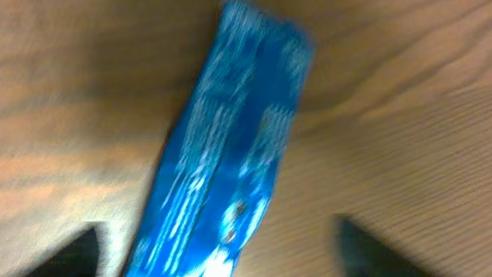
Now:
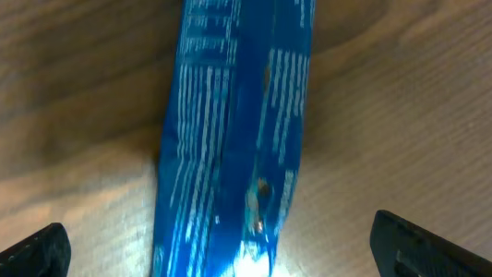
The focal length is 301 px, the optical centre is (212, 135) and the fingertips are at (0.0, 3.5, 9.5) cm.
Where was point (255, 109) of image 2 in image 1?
[246, 148]
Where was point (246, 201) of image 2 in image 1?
[224, 215]
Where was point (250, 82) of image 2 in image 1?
[249, 127]
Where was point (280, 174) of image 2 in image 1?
[255, 199]
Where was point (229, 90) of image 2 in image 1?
[231, 128]
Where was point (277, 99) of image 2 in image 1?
[265, 141]
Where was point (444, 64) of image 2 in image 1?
[387, 144]
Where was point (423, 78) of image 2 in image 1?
[369, 152]
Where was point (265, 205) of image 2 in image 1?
[240, 220]
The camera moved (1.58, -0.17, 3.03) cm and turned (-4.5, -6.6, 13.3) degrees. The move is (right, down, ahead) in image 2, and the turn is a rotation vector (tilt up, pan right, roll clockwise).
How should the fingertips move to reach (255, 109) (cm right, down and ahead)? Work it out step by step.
Same point in image 1: (246, 148)
Lens distortion: small
Without the rotation = (246, 148) rotated by (4.5, 6.6, -13.3) degrees = (281, 112)
Parallax in x = 281 - 255 = 26 px
Pixels from centre = 281 - 212 = 69 px
Depth = (focal length * move right - pixels from centre * move ahead) / parallax = (301 * 1.58 - 69 * 3.03) / 26 = (475.58 - 209.07) / 26 = 266.51 / 26 = 10.3 cm
Right of the camera = (x - centre x) * depth / focal length = (255 - 212) * 10.3 / 301 = 1.5 cm
Down from the camera = (y - centre y) * depth / focal length = (109 - 135) * 10.3 / 301 = -0.9 cm
From the fingertips = (right, down, depth) - fingertips = (1.5, -0.9, 10.3) - (0.0, 3.5, 9.5) = (1.5, -4.4, 0.8) cm
Between the fingers? no
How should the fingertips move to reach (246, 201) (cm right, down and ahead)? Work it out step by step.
Same point in image 1: (224, 215)
Lens distortion: small
Without the rotation = (224, 215) rotated by (4.5, 6.6, -13.3) degrees = (274, 182)
Parallax in x = 274 - 246 = 28 px
Pixels from centre = 274 - 212 = 62 px
Depth = (focal length * move right - pixels from centre * move ahead) / parallax = (301 * 1.58 - 62 * 3.03) / 28 = (475.58 - 187.86) / 28 = 287.72 / 28 = 10.3 cm
Right of the camera = (x - centre x) * depth / focal length = (246 - 212) * 10.3 / 301 = 1.2 cm
Down from the camera = (y - centre y) * depth / focal length = (201 - 135) * 10.3 / 301 = 2.3 cm
From the fingertips = (right, down, depth) - fingertips = (1.2, 2.3, 10.3) - (0.0, 3.5, 9.5) = (1.2, -1.2, 0.8) cm
Between the fingers? maybe
